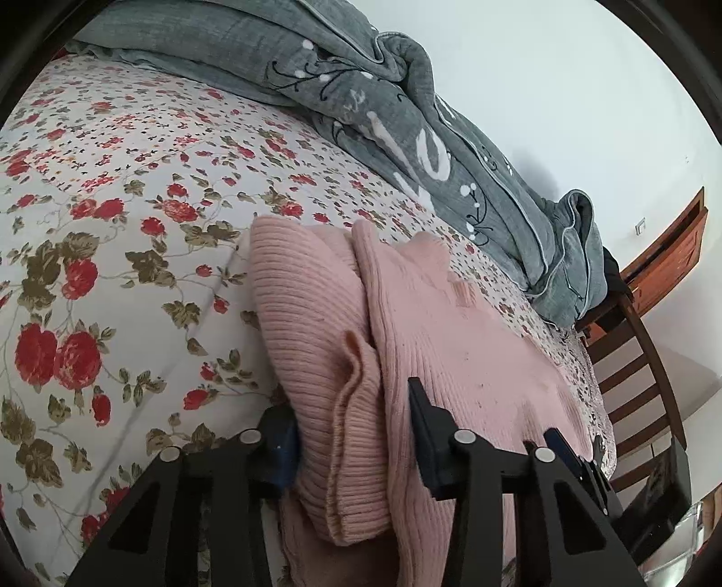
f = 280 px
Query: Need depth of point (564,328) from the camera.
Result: Around 0.638 meters
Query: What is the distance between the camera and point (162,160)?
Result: Around 0.132 meters
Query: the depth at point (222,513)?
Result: Around 0.046 meters
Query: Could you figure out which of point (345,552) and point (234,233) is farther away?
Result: Point (234,233)
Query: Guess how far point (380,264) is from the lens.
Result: Around 0.150 meters
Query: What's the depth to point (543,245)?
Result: Around 0.543 meters
